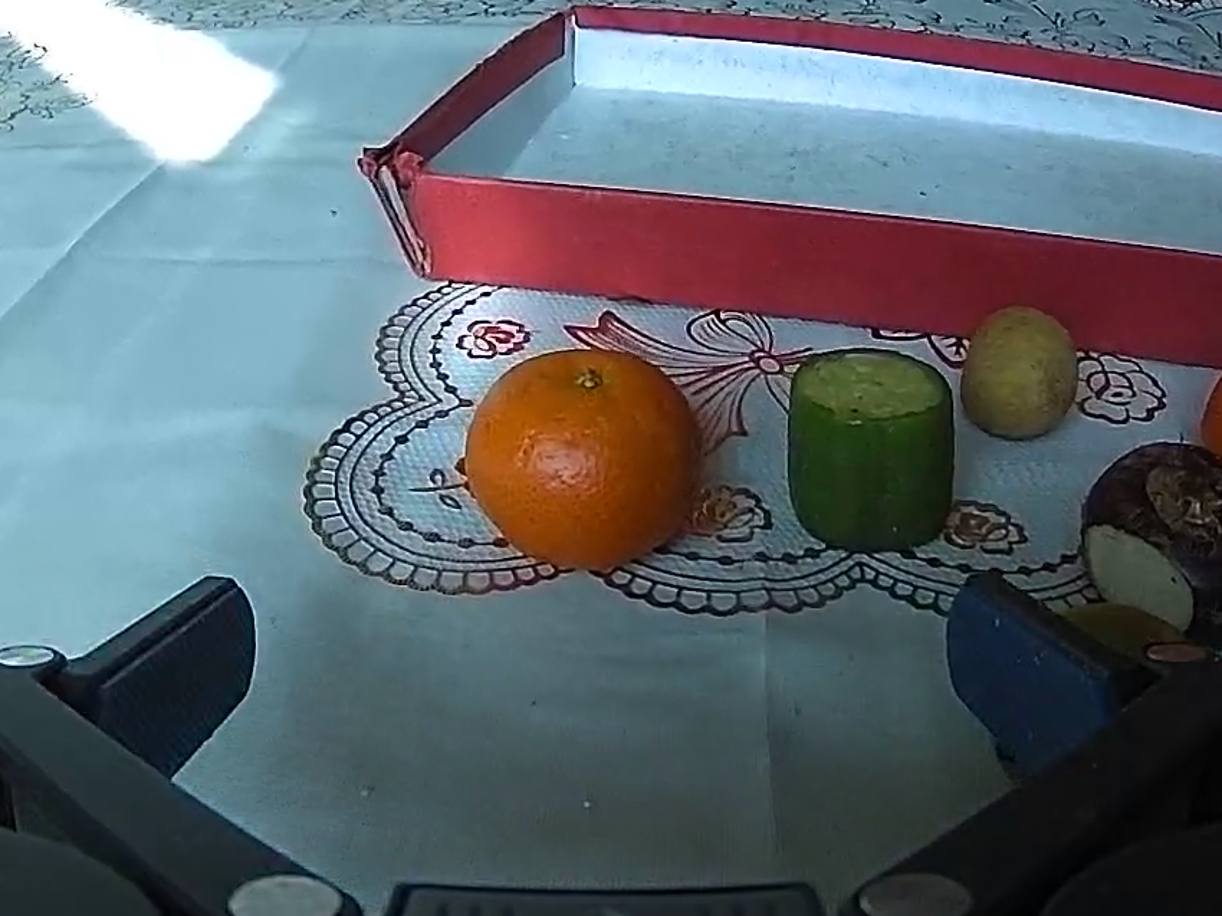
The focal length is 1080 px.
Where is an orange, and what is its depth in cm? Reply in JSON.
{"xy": [580, 452], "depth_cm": 18.0}
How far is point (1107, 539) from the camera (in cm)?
17.8
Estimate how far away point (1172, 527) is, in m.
0.17
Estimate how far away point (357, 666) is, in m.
0.17
